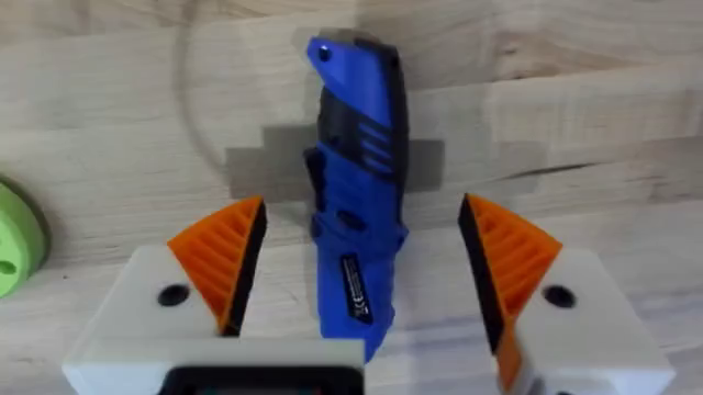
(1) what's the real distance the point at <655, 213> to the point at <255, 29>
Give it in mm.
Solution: Straight line: 278 mm.
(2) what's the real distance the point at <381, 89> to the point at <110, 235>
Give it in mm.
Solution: Straight line: 192 mm.
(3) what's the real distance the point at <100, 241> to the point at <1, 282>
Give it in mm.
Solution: Straight line: 55 mm.
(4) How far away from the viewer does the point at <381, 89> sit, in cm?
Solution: I'd say 18.7 cm.
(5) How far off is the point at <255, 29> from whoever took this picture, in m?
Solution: It's 0.205 m away.
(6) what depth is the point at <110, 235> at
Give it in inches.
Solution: Around 9.8 in.
